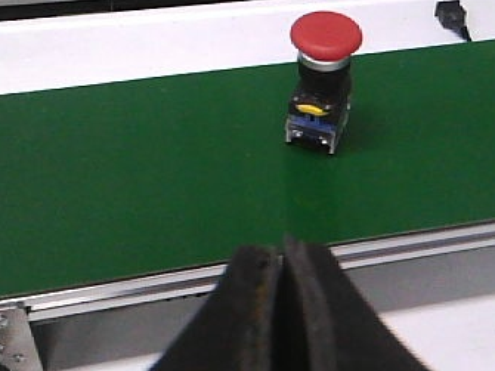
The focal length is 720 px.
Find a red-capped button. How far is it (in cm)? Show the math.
Location: (324, 34)
Endpoints: (291, 36), (361, 36)
Apparent size = 361 - 291 = 70 px
Physical size ≈ 3.5 cm
Distance from the camera = focal length × physical size / apparent size = 720 × 3.5 / 70 = 36.0 cm
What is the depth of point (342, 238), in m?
0.373
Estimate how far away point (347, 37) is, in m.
0.365
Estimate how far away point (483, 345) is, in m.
0.409
